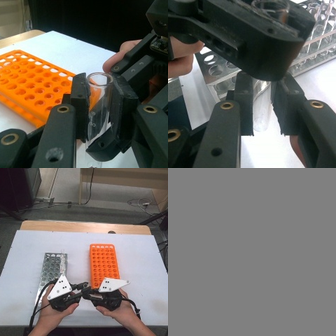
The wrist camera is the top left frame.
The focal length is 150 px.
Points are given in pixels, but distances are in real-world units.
est. distance the spot at (17, 92) to the spot at (3, 73): 0.07 m
the spot at (128, 24) vs the spot at (38, 104) depth delta: 0.78 m
the spot at (150, 77) range from camera: 0.15 m
